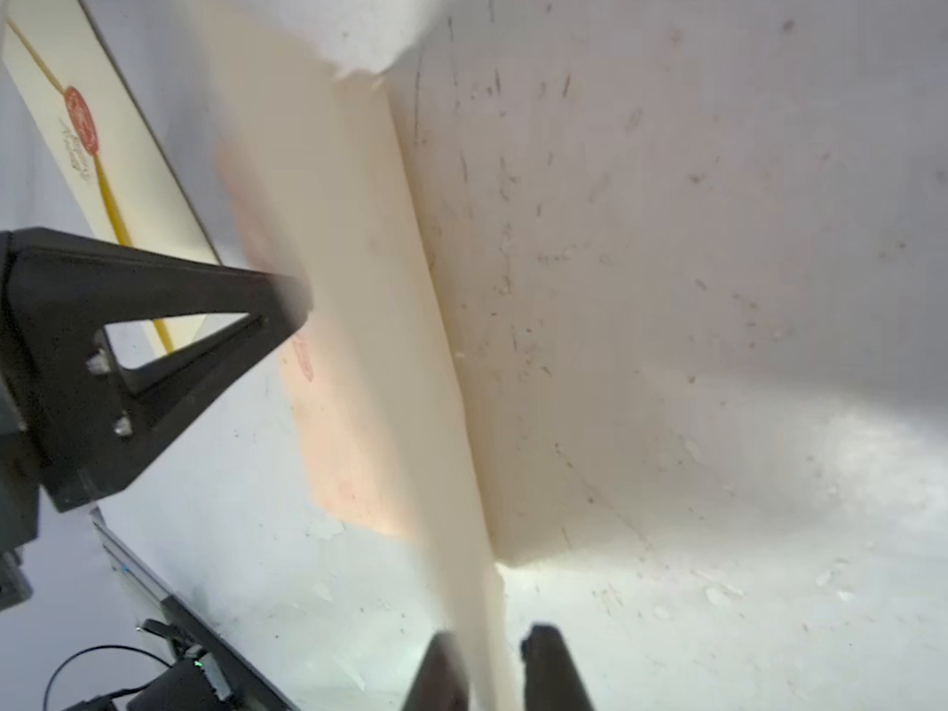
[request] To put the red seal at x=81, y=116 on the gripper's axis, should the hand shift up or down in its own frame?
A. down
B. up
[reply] B
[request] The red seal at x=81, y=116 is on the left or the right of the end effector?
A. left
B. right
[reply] A
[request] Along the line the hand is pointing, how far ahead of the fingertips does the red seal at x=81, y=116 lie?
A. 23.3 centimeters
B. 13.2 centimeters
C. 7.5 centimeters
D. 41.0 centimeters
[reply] A
